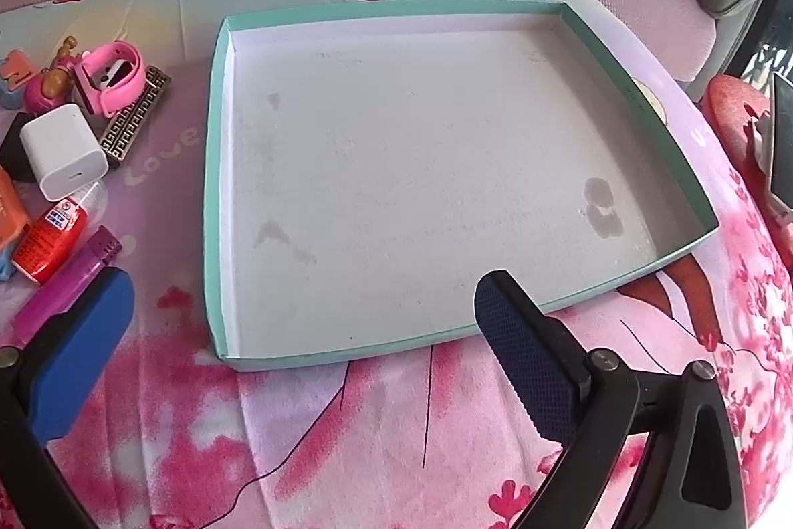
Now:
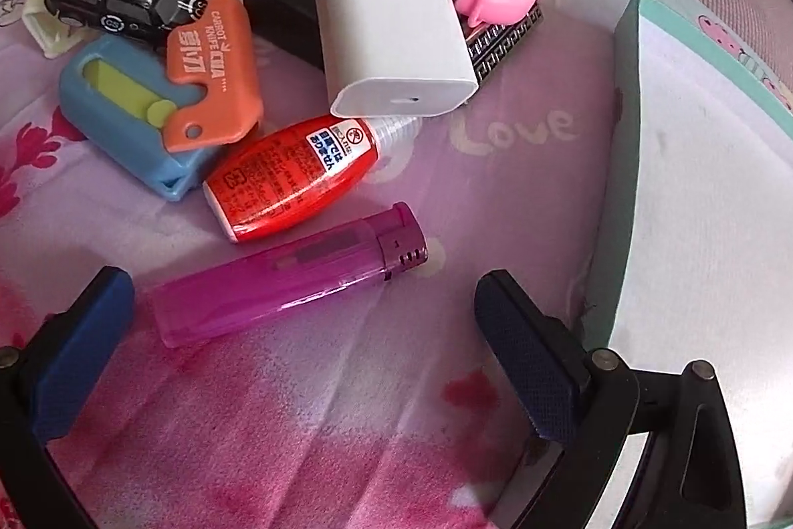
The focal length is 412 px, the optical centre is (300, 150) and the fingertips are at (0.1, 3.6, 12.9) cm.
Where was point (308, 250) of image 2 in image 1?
[66, 269]
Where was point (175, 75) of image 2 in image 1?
out of view
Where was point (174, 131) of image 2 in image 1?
out of view
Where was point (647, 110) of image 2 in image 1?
[251, 91]
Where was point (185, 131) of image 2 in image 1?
out of view
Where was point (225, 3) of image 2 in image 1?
out of view
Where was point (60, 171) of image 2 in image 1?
out of view
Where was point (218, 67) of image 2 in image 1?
out of view
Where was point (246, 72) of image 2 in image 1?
[12, 202]
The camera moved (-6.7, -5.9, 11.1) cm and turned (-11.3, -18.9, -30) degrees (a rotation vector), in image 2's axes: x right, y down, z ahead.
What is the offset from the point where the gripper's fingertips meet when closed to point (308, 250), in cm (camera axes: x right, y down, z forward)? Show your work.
Same point in image 1: (66, 269)
Lens distortion: noticeable, but triangulation still works here
With the camera's turn undone = (66, 269) rotated by (11.3, 18.9, 30) degrees = (215, 96)
Disparity in y = 96 − 250 = -154 px
Pixels from centre = 96 − 150 = -54 px
Depth = (focal length × move down − pixels from centre × move ahead) ÷ disparity = (412 × (-5.9) − (-54) × 11.1) ÷ (-154) = (-2430.8 − (-599.4)) ÷ (-154) = -1831.4 ÷ (-154) = 11.9 cm
Right of the camera = (x − centre x) × depth ÷ focal length = (308 − 300) × 11.9 ÷ 412 = 0.2 cm
Down from the camera = (y − centre y) × depth ÷ focal length = (250 − 150) × 11.9 ÷ 412 = 2.9 cm
From the fingertips = (right, down, depth) − fingertips = (0.2, 2.9, 11.9) − (0.1, 3.6, 12.9) = (0.1, -0.7, -1.0) cm
Would closing now pinch that exact spot? yes
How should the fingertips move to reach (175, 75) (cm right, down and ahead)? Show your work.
Same point in image 1: out of view, so can't triangulate
Estimated depth ≈ 13.1 cm
Right of the camera ≈ -4.2 cm
Down from the camera ≈ -2.5 cm
From the fingertips = (right, down, depth) − fingertips = (-4.2, -2.5, 13.1) − (0.1, 3.6, 12.9) = (-4.3, -6.1, 0.2) cm
Would closing now pinch that exact spot? no
